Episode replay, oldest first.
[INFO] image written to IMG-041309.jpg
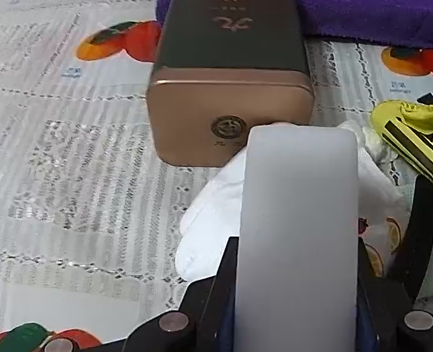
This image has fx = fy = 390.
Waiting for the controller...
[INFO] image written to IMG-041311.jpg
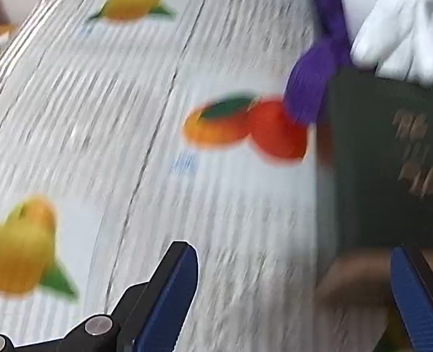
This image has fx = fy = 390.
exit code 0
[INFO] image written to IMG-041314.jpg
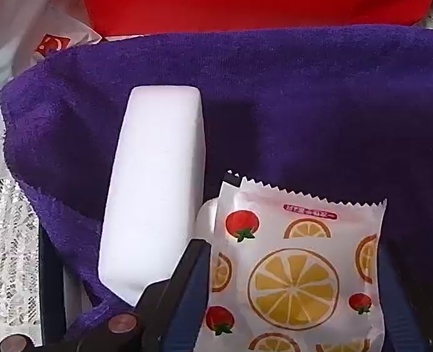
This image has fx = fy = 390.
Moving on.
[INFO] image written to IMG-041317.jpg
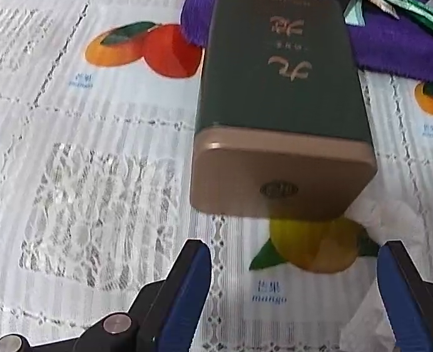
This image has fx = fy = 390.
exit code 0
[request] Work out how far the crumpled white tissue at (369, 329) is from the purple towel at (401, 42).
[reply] 198 mm.
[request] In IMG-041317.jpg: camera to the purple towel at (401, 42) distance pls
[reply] 241 mm.
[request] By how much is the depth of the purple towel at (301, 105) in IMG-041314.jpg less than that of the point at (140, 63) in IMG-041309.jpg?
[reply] 67 mm.
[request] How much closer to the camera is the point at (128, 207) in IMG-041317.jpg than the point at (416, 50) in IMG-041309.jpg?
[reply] 85 mm.
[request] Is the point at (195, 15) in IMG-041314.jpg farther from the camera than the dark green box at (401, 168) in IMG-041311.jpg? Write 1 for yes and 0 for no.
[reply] 1
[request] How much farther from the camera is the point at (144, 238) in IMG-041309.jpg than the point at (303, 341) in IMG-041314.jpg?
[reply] 81 mm.
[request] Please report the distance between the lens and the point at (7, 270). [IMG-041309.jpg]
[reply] 180 mm.
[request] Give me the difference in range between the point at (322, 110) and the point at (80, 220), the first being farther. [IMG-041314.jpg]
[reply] 53 mm.
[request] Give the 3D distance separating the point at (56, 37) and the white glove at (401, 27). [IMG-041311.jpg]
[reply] 285 mm.
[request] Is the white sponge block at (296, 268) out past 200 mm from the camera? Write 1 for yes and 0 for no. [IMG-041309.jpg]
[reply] 0
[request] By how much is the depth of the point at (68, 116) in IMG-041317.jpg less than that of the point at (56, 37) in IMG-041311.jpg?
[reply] 90 mm.
